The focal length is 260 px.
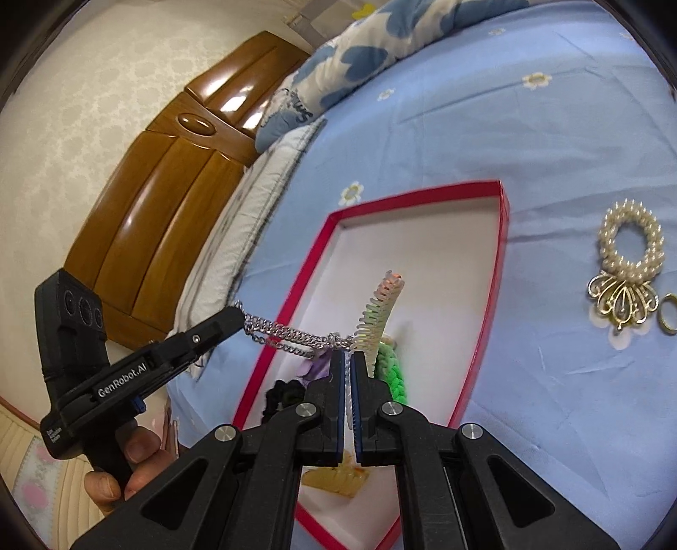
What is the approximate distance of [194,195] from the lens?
2.650ft

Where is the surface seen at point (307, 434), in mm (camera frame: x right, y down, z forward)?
(-12, 46, 73)

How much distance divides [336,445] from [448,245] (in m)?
0.18

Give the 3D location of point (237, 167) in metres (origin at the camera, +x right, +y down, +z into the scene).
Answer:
(-0.431, -0.494, 0.901)

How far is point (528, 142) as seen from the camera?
171 mm

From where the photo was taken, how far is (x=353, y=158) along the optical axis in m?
0.40

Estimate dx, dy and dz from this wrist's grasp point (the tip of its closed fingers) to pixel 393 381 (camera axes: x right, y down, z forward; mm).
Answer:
(32, 25, 36)

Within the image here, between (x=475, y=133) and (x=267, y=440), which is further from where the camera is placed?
(x=475, y=133)

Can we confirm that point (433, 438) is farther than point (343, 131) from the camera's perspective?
No

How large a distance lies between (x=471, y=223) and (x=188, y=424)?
69.7 centimetres

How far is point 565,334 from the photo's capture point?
0.11 metres

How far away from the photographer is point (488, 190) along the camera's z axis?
0.567 ft

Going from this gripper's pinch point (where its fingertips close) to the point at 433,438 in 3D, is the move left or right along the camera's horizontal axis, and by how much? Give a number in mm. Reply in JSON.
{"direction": "right", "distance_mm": 25}

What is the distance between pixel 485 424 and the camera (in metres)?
0.12

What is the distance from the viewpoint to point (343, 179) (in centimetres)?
39.1

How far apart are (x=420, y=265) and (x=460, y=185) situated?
0.08 m

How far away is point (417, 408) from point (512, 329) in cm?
8.0

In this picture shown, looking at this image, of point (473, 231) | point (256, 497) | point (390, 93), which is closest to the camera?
point (256, 497)

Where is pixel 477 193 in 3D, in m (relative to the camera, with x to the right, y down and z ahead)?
(0.109, -0.079, 0.184)

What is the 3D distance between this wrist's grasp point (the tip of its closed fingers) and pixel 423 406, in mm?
69

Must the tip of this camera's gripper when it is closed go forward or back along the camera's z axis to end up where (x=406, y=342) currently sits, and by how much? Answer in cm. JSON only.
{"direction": "forward", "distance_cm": 6.0}

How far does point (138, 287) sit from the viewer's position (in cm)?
68.7

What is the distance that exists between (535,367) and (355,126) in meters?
0.53

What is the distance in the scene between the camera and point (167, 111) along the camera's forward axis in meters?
0.71

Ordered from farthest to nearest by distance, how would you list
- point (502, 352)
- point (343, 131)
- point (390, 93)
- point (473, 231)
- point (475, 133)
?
point (343, 131) > point (390, 93) > point (475, 133) > point (473, 231) > point (502, 352)

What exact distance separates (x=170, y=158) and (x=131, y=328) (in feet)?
2.11

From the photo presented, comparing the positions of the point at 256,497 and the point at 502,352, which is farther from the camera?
the point at 502,352
